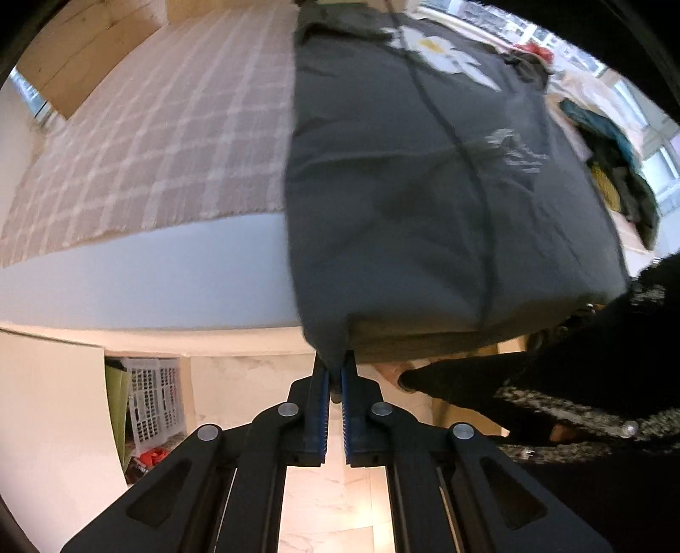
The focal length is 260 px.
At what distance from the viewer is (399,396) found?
925mm

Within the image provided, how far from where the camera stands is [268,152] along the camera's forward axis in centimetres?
17.7

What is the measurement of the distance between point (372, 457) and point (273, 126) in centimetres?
22.9

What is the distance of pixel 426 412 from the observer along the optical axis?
90.9cm

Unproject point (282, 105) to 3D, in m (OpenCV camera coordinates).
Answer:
(-0.049, -0.164, 0.192)

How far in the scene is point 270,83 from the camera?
0.204m

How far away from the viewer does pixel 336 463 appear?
2.823 feet

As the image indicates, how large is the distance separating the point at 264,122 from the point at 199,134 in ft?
0.212

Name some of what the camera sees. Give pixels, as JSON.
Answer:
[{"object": "checked beige cloth", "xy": [161, 141]}, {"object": "white basket", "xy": [155, 400]}, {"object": "dark grey T-shirt", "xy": [425, 191]}]

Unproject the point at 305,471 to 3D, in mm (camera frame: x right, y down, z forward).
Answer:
(-120, 728, 838)

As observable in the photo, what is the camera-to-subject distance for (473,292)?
13.6cm

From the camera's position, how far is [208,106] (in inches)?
7.86

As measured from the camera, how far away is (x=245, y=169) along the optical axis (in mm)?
173
